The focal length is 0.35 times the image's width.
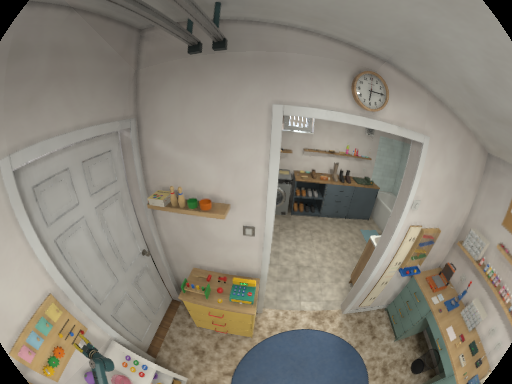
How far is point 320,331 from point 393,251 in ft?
3.895

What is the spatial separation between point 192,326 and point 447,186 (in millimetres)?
2868

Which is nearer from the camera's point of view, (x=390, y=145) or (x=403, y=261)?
(x=403, y=261)

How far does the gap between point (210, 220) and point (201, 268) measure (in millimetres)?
607

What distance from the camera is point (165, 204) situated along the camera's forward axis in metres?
1.108

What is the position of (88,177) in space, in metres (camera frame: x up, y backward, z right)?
(0.089, -0.756, -1.029)

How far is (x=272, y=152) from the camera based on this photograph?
3.262ft

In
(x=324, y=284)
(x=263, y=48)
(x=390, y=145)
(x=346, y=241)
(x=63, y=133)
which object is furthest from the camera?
(x=390, y=145)

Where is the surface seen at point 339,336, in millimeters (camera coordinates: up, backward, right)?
(-1629, -1397, 941)

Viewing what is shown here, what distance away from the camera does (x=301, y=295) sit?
1.992 m

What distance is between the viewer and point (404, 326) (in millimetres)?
1082

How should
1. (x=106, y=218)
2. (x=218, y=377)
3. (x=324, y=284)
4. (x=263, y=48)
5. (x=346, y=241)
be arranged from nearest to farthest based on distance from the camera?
(x=263, y=48) → (x=106, y=218) → (x=218, y=377) → (x=324, y=284) → (x=346, y=241)

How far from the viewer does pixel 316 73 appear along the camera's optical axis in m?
0.784

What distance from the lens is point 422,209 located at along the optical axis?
100.8 centimetres

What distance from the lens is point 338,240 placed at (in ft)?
9.826

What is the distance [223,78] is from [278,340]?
2.327 metres

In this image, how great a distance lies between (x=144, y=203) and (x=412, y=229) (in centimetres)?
219.9

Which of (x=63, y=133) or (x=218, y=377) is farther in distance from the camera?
(x=218, y=377)

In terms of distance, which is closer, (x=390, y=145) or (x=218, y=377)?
(x=218, y=377)

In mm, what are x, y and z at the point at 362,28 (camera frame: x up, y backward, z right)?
(742, -462, 483)

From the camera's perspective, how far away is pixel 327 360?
45.23 inches

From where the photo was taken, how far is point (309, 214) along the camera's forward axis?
3727mm

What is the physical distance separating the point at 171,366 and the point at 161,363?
11.4cm
